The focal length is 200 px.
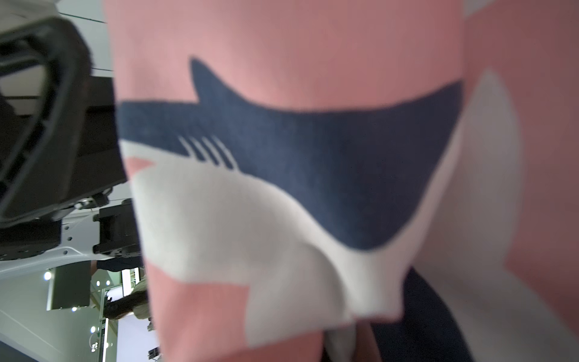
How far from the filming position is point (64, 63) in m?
0.061

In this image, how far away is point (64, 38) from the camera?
2.35 inches

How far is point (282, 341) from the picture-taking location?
5.6 cm

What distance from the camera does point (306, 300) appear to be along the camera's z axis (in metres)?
0.055

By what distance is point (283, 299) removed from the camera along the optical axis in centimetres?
5.5
